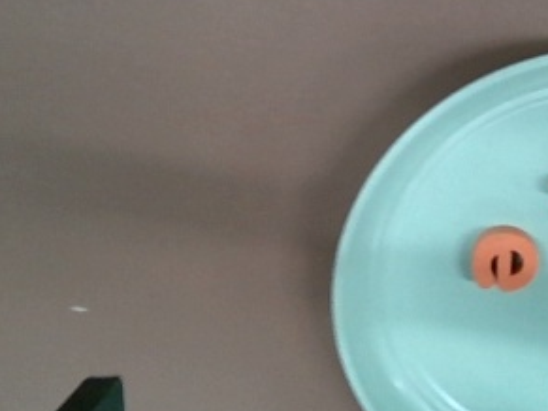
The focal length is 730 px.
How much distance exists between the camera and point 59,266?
13.11 inches

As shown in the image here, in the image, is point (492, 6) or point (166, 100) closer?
point (492, 6)

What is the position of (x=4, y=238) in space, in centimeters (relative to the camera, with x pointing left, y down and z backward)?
(11.3, 1.3, -33.4)

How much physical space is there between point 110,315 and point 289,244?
0.291 feet

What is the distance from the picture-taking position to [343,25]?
0.866ft

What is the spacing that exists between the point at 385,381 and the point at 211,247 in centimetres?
8.9

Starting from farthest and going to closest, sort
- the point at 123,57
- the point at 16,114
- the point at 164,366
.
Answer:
1. the point at 164,366
2. the point at 16,114
3. the point at 123,57

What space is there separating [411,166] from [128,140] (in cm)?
11.5

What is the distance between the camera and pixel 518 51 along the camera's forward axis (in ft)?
0.828

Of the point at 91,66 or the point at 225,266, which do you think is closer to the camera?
the point at 91,66

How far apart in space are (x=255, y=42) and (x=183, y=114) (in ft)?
0.136

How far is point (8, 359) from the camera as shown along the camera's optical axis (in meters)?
0.358

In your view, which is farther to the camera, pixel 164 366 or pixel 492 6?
pixel 164 366

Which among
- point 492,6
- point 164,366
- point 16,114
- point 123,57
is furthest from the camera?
point 164,366

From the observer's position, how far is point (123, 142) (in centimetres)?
30.3

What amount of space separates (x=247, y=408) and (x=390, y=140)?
141mm

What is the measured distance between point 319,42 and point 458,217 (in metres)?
0.085

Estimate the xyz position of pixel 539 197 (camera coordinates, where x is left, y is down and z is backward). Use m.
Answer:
(-0.100, -0.003, -0.265)

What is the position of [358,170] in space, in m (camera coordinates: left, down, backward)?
(-0.033, -0.014, -0.285)

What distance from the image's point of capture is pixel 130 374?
34.6 cm

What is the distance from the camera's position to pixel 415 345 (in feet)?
0.975

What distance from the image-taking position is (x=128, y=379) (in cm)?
34.8

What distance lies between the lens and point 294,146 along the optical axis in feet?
0.940
